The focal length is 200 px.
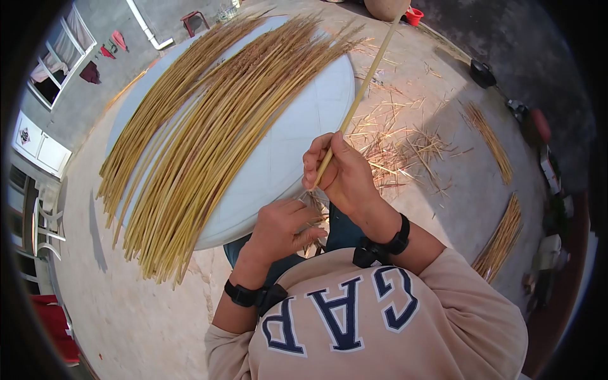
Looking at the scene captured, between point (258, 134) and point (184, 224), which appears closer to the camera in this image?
point (184, 224)

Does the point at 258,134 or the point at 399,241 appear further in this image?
the point at 258,134

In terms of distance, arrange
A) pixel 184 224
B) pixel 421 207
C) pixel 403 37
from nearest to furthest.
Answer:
pixel 184 224 → pixel 421 207 → pixel 403 37

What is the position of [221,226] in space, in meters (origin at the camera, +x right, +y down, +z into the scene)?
(-0.154, 0.072, 0.331)

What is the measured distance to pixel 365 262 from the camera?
278 mm

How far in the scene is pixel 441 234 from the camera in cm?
96.5

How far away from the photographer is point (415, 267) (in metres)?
0.27

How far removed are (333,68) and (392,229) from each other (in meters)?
0.40

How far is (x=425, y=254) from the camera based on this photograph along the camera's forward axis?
26.5 cm

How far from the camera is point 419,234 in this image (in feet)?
0.90

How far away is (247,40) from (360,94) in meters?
0.54

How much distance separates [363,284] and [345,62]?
509 millimetres

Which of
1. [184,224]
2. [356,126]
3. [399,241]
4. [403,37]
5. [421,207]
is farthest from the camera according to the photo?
[403,37]

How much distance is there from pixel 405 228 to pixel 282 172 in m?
0.23

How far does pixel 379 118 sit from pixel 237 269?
4.190ft

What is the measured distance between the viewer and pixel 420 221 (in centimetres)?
100.0

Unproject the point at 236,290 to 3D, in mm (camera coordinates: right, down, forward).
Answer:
(-112, 168, 272)

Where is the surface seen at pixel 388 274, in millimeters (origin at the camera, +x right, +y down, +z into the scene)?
(115, 119, 232)

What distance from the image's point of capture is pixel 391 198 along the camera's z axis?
1.05 m

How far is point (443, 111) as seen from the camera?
124.5cm

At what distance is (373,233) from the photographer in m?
0.28

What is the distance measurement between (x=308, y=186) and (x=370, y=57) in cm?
176.6
